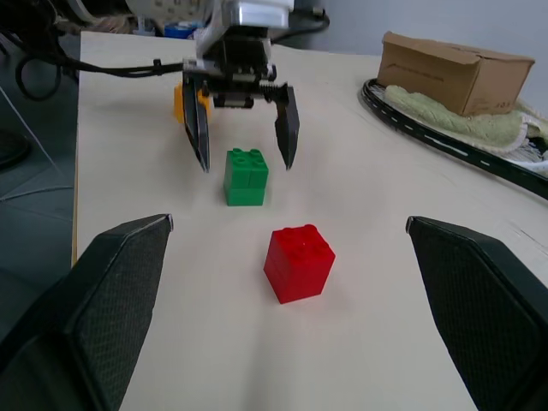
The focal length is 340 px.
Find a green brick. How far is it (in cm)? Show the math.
Position in the image: (236, 196)
Edge pixels: (226, 196), (263, 197)
Apparent span = sqrt((263 - 226)^2 + (197 - 196)^2) = 37 px
True span: about 3.1 cm
Depth = focal length * true span / apparent span = 340 * 3.1 / 37 = 28.5 cm
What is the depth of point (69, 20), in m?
0.31
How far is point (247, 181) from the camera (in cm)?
26.6
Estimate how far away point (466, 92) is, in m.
0.49
